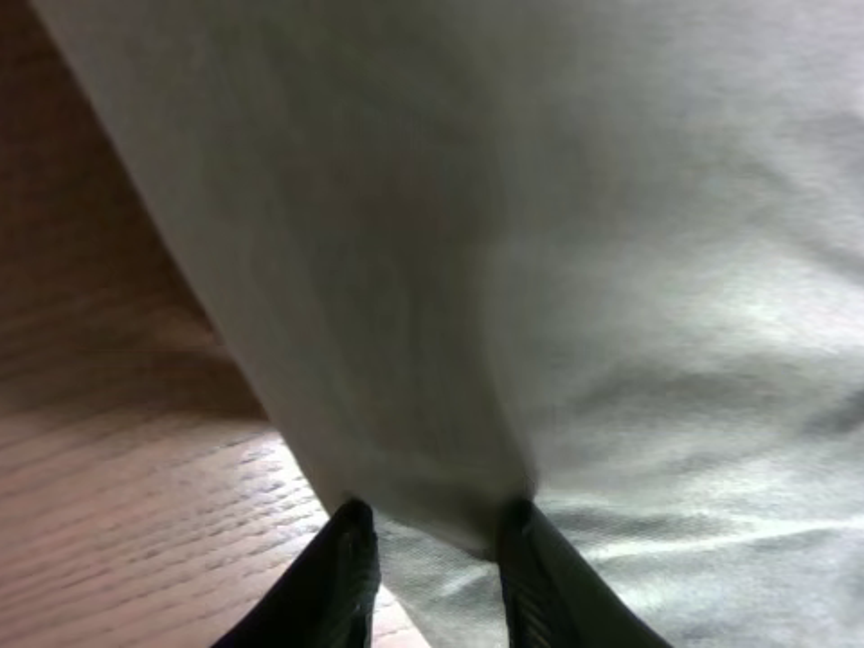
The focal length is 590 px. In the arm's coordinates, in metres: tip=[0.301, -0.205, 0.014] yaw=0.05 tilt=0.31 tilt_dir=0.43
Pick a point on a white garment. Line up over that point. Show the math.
White garment: at (589, 240)
Spot straight below the gripper: (403, 463)
Gap right in the picture ≈ 0.033 m
Gap up in the picture ≈ 0.043 m
Picture right, in the arm's axes = (cos(yaw), sin(yaw)) = (cos(0.05), sin(0.05)) = (0.999, 0.050)
Picture up, in the arm's axes = (-sin(yaw), cos(yaw)) = (-0.050, 0.999)
Move = gap right * picture right + gap up * picture up = 0.033 * (0.999, 0.050) + 0.043 * (-0.050, 0.999) = (0.031, 0.045) m
Goal = tip + move = (0.301, -0.205) + (0.031, 0.045) = (0.332, -0.160) m
Length of the move = sqrt(0.031^2 + 0.045^2) = 0.055 m
Lined up before moving (within 0.02 m)? 0.055 >= 0.02, so no
